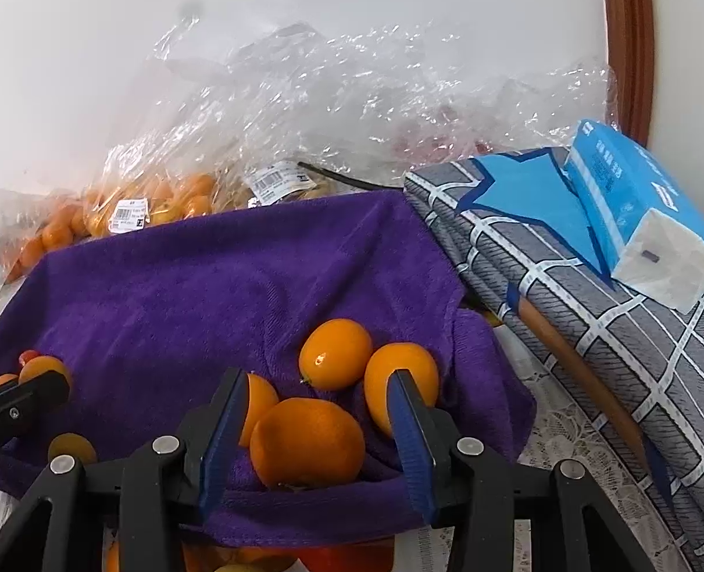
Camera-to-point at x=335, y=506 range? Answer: around 10.2 cm
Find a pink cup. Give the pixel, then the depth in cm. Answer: I don't see the pink cup anywhere in the frame.
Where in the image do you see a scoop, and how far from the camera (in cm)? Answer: I can't see the scoop here.
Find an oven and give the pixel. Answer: I'd need a view that shows the oven, and this one doesn't.
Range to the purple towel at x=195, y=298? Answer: around 23.0 cm
